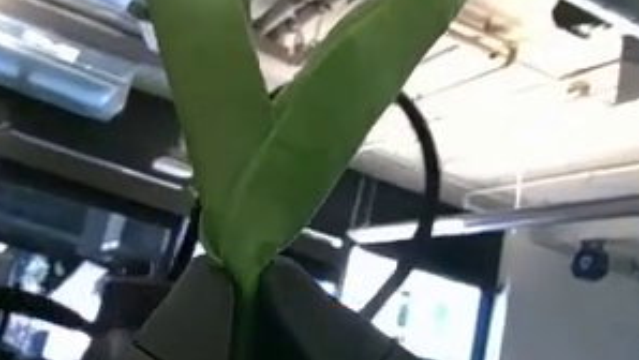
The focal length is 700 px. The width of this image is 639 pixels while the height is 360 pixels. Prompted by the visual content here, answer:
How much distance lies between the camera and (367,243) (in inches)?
191.99

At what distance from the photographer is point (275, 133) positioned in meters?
0.115

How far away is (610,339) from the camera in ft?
16.066

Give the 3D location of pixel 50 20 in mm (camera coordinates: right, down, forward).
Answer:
(-1464, -875, 3585)

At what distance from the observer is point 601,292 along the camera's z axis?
16.422ft

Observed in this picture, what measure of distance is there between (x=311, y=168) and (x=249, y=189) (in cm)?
1.1

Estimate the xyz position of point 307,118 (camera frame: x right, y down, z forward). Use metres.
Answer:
(-0.002, -0.010, 0.118)

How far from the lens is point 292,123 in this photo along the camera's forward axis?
0.383 ft

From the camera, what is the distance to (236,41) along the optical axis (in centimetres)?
11.9

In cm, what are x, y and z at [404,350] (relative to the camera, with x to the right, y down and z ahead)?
(0.9, 1.8, 7.7)

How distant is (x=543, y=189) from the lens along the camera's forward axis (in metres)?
4.421

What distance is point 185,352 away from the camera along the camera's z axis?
0.071 meters

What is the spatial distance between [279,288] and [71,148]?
186.29 inches

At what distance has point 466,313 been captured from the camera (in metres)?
4.865

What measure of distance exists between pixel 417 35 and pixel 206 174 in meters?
0.046

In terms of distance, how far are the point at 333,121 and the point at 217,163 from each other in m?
0.021

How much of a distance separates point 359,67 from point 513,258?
4961 mm
